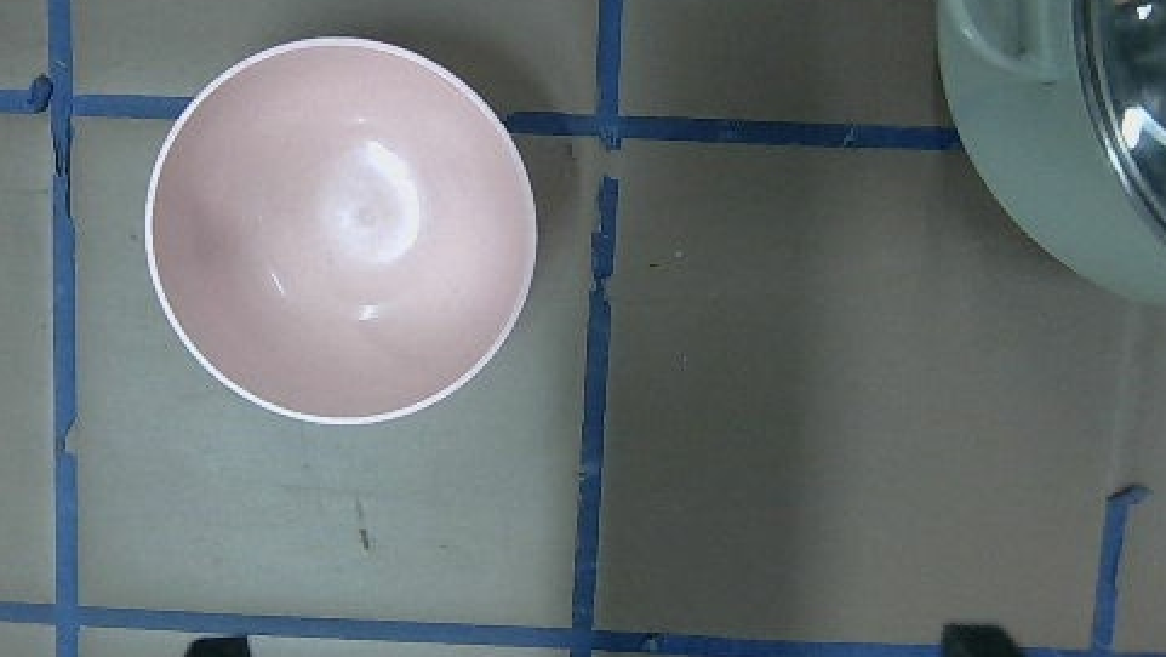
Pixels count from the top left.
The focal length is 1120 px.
What is the distance between the camera and the bowl at (340,219)? Reply in plain English.
Roughly 490 millimeters.

Hey, how wide's the bowl at (340,219)? Reply in plain English.
152 millimeters, roughly.

